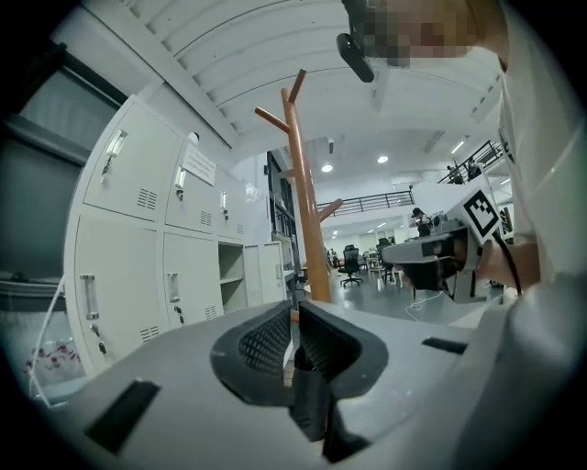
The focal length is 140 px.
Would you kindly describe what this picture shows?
A wide-angle view from a gripper with dark ribbed fingers shows an indoor workspace with pale lockers, a wooden coat stand, office chairs in the background, and a person at the right beside a handheld device with a marker tag.

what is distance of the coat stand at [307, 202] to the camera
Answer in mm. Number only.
231

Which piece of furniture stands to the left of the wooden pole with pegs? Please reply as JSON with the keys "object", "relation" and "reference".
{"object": "lockers", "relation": "left of", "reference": "wooden pole with pegs"}

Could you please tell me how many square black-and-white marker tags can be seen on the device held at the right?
There is one black-and-white marker tag visible on the device.

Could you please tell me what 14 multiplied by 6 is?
14 multiplied by 6 is 84.

